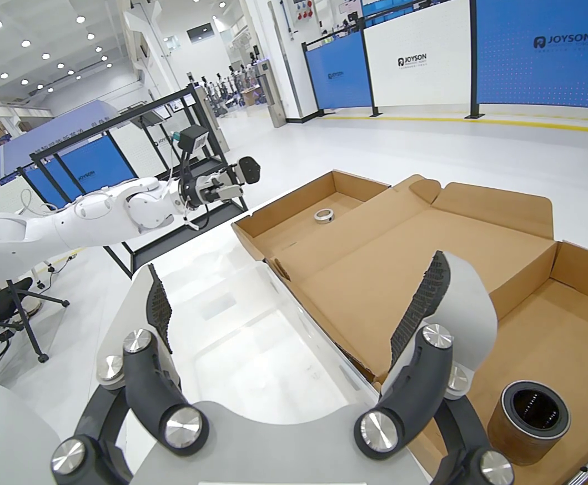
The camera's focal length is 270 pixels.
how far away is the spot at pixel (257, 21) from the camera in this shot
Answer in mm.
approximately 4196 millimeters

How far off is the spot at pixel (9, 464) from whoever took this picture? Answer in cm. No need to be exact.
approximately 29 centimeters

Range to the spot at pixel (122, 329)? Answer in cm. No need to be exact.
approximately 9 centimeters

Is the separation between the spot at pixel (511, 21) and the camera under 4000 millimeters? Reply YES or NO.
YES

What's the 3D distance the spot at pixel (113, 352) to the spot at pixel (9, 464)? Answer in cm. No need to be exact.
approximately 44 centimeters

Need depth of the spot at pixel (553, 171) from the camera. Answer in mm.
approximately 1649 millimeters

